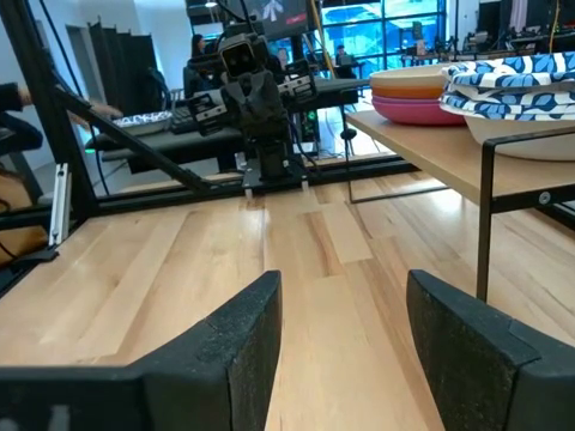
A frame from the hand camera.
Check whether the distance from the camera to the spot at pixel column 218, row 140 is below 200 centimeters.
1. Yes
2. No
1. Yes
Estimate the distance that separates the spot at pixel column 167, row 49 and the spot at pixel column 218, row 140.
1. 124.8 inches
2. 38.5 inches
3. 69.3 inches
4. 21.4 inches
1. 124.8 inches
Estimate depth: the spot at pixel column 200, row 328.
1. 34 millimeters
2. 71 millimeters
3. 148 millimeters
2. 71 millimeters
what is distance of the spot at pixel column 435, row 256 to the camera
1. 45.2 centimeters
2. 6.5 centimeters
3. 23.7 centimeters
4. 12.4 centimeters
1. 45.2 centimeters
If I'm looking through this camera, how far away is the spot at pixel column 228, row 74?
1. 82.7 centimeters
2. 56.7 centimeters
2. 56.7 centimeters
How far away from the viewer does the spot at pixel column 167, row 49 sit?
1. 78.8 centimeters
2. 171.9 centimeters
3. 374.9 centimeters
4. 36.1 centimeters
3. 374.9 centimeters
